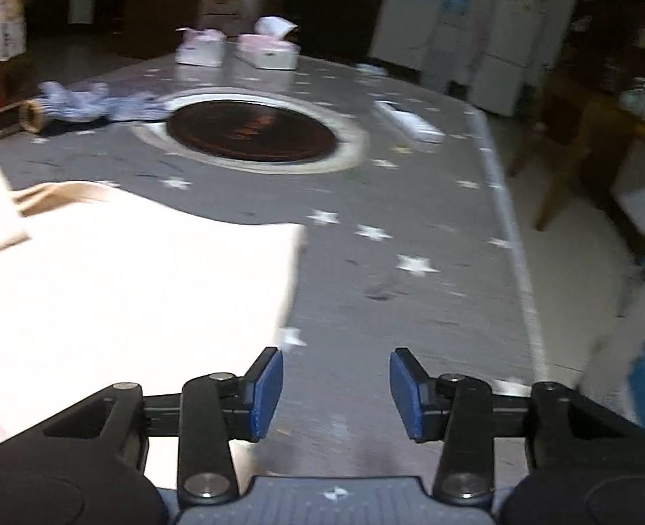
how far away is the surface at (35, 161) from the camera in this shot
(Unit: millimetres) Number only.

375

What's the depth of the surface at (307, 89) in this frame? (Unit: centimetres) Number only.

76.9

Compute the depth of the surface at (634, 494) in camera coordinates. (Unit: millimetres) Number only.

44

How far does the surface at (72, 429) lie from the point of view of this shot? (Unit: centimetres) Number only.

7.2

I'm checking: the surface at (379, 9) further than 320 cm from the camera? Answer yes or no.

Yes.

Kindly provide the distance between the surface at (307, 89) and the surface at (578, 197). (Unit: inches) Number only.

107.8

